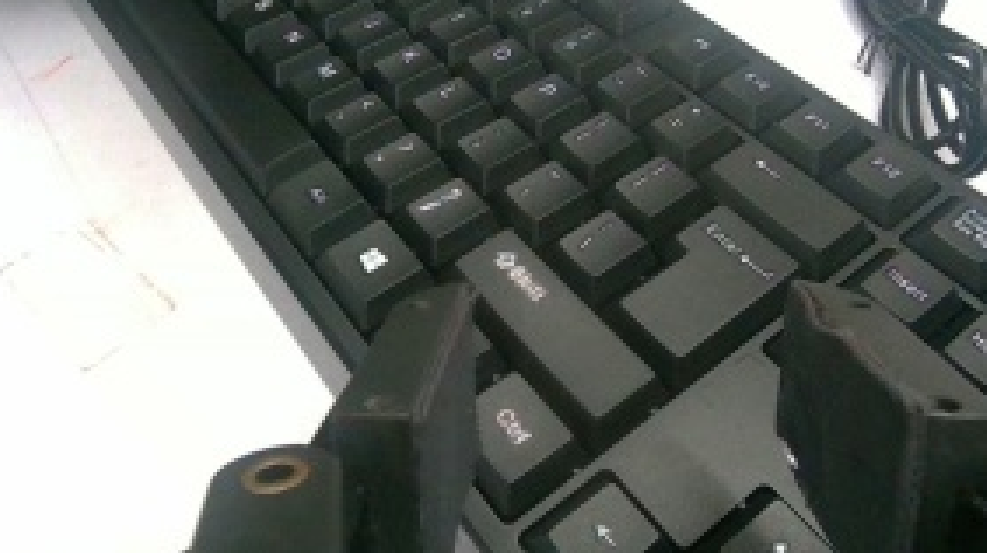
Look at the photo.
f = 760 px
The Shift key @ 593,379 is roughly 0.018 m across.
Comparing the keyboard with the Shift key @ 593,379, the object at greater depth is the keyboard.
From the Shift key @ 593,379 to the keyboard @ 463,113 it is 0.077 m.
